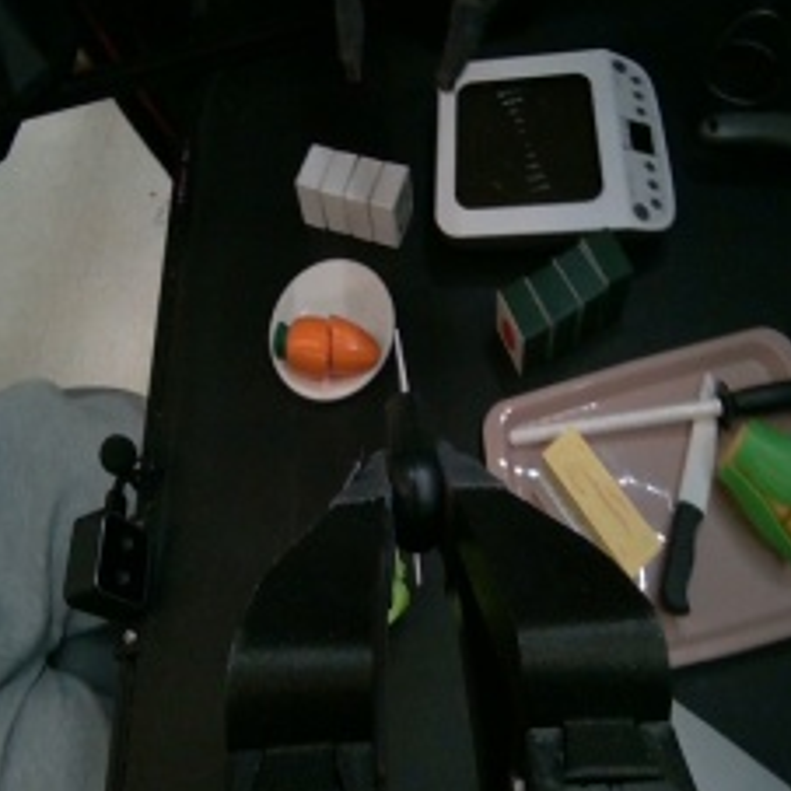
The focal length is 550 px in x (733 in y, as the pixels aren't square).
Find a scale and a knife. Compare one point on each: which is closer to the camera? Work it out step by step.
Scale: at (568, 145), depth ~ 42.6 cm
Knife: at (698, 477), depth ~ 33.7 cm
Depths: 33.7 < 42.6
Closer: knife
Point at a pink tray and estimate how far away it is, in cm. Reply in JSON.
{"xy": [740, 596], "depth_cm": 31.5}
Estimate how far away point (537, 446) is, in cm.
36.4
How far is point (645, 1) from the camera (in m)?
0.508
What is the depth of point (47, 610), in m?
0.533
